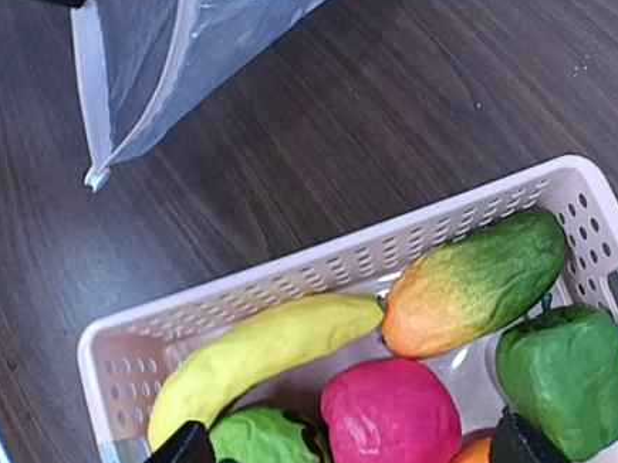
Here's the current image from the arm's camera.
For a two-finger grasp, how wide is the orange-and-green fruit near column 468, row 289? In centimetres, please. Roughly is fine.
5

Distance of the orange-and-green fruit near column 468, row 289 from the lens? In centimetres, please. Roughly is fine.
24

